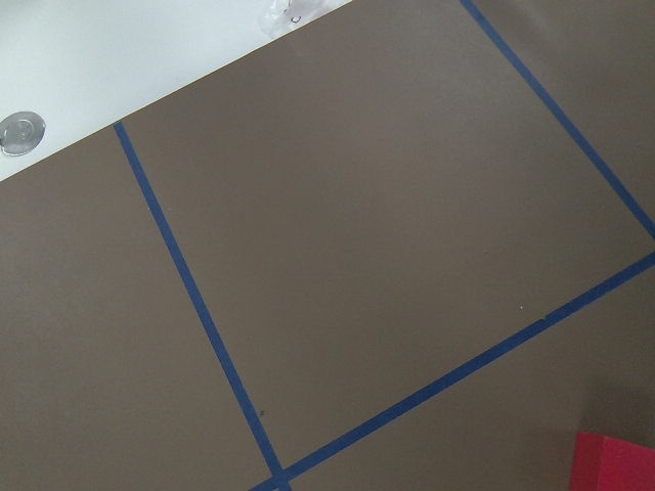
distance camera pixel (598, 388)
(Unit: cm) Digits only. 40.5
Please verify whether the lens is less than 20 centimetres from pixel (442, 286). No.
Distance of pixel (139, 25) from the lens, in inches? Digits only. 26.4
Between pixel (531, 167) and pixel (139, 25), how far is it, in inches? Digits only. 22.1
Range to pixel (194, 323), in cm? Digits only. 45.0
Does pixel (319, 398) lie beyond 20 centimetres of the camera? Yes.
